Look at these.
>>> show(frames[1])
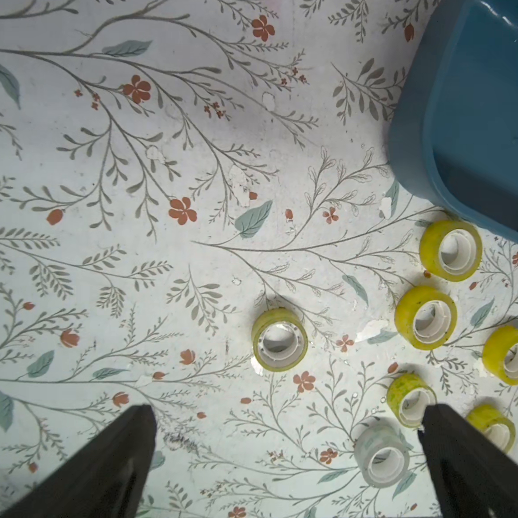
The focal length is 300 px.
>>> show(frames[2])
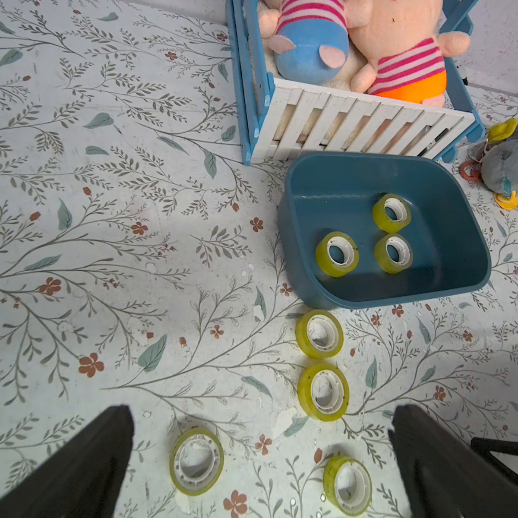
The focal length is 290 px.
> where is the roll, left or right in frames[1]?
Right
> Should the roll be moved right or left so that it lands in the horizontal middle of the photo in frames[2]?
Left
